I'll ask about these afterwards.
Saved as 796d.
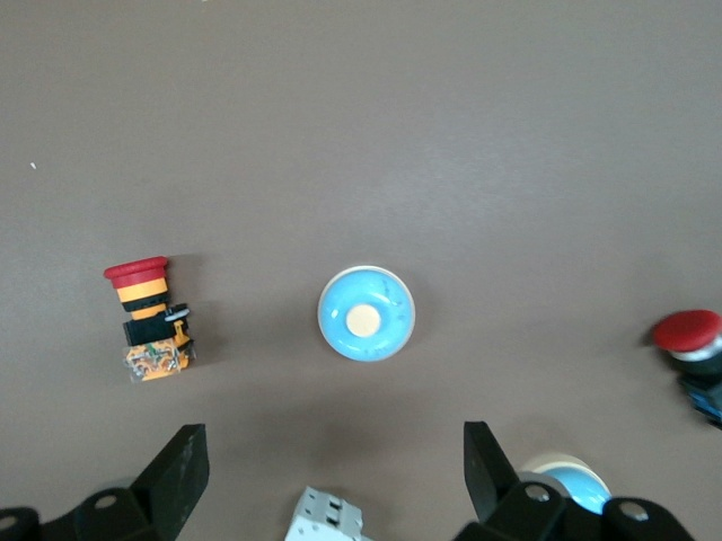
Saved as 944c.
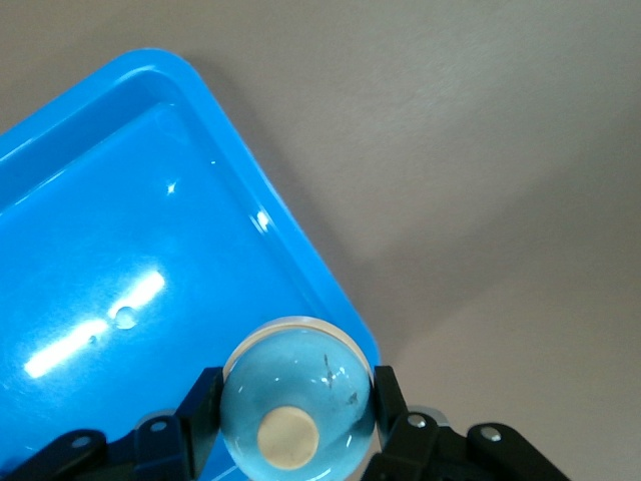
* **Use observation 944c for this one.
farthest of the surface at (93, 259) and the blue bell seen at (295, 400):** The surface at (93, 259).
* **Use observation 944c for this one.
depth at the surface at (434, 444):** 10.3 cm.
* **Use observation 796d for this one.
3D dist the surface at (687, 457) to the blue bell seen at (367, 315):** 24.5 cm.
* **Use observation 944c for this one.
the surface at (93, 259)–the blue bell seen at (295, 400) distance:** 20.9 cm.
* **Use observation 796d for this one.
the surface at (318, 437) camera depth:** 30.6 cm.
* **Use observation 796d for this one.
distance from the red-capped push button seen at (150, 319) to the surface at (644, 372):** 33.1 cm.
